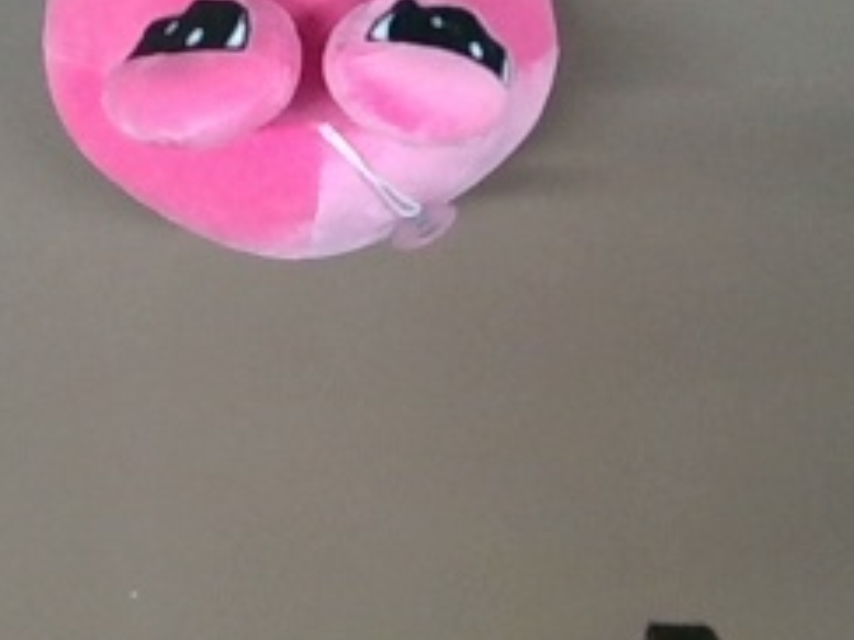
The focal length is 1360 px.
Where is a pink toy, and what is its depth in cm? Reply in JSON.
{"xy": [299, 40], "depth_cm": 43.3}
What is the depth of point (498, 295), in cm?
61.0
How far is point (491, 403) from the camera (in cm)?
62.5
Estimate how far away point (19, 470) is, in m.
0.648
